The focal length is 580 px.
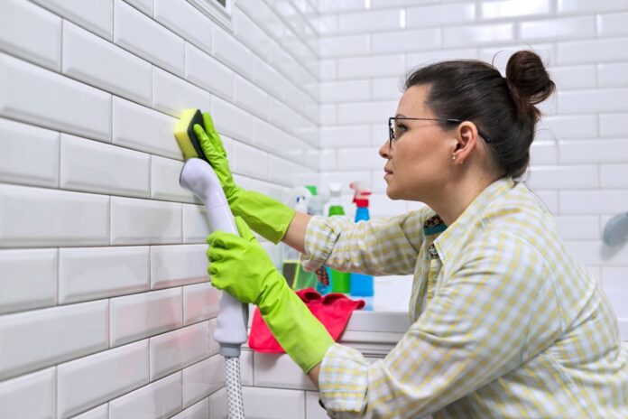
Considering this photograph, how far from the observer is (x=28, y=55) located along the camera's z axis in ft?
2.34

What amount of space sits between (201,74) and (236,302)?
1.60ft

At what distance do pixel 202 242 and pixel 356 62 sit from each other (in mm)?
1119

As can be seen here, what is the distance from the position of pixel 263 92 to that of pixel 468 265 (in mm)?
835

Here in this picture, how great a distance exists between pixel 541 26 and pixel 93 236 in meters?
1.63

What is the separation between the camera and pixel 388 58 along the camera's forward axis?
202cm

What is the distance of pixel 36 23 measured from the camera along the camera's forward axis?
73 centimetres

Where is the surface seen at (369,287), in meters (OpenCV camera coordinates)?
(0.17, 0.23, 1.72)

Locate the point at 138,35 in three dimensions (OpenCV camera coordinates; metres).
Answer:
(-0.29, -0.29, 0.95)

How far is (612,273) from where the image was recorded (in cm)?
181

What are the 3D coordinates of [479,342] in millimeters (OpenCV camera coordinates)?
(241, 194, 838)

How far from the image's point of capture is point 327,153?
2.07 m

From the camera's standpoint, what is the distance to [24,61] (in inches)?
28.0

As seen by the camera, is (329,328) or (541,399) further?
(329,328)

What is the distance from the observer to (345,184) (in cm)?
205

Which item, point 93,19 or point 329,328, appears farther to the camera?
point 329,328

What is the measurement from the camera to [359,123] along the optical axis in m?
2.04

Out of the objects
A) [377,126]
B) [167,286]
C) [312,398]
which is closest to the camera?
[167,286]

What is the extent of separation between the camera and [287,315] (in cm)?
94

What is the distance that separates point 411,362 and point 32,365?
520mm

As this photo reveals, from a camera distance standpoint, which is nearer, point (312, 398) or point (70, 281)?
point (70, 281)

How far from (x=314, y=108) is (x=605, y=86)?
0.95m

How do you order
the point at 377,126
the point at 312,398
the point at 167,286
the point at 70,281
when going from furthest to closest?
1. the point at 377,126
2. the point at 312,398
3. the point at 167,286
4. the point at 70,281
